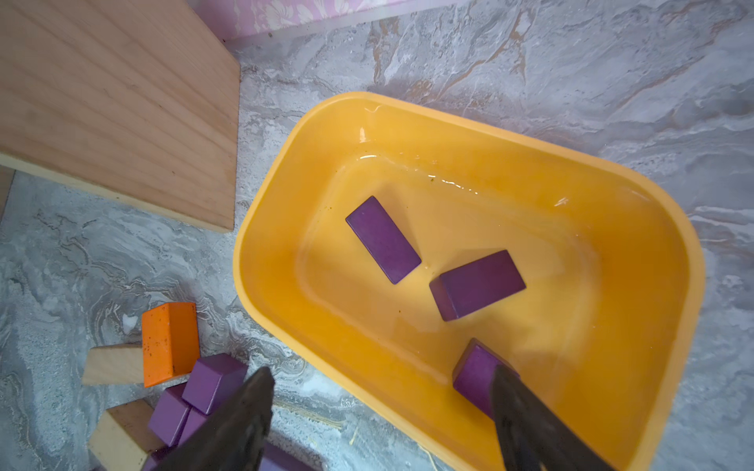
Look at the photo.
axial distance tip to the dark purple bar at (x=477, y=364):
2.0 in
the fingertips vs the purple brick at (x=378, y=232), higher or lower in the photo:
lower
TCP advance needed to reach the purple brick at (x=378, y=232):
4.9 in
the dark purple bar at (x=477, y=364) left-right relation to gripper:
right
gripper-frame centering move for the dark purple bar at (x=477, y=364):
right: 2.4 in / down: 2.1 in
